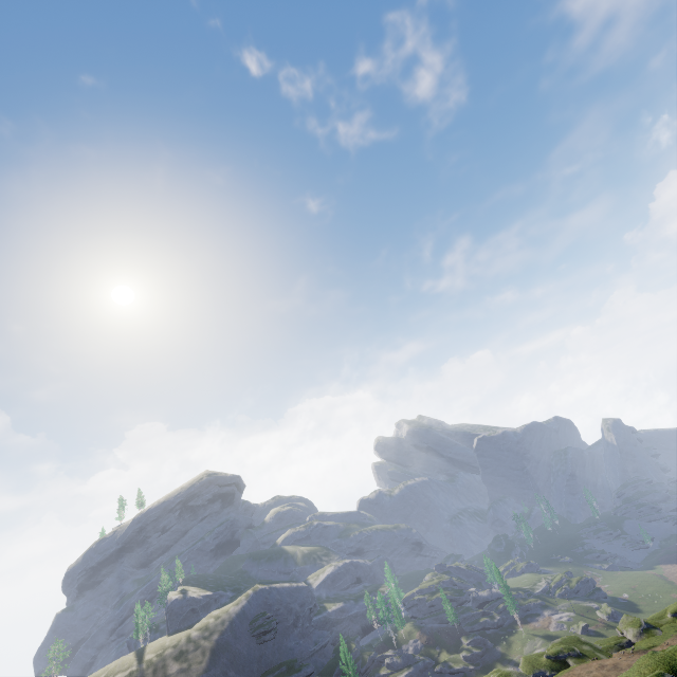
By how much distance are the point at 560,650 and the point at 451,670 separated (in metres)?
52.3

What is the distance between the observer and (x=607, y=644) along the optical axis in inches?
1747

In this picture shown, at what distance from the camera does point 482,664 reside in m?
79.4

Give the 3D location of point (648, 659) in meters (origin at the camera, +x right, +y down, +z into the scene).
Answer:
(21.74, 22.48, 23.70)

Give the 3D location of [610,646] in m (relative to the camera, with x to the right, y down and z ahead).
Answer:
(35.15, 39.80, 43.69)

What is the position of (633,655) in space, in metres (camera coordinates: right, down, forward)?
(35.55, 38.23, 40.84)

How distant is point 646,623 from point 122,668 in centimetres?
10168

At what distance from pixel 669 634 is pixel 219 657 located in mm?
85658

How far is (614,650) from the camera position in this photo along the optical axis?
4325 centimetres

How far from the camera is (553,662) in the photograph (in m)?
42.0

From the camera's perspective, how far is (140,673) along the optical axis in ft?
242

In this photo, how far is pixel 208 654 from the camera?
77.8 m

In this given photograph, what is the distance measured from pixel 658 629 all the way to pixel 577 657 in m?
13.2

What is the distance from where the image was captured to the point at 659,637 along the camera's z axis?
4359 centimetres

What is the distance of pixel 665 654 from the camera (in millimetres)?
23453

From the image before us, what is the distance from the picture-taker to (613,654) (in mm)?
42594

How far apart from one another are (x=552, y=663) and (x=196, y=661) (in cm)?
7507
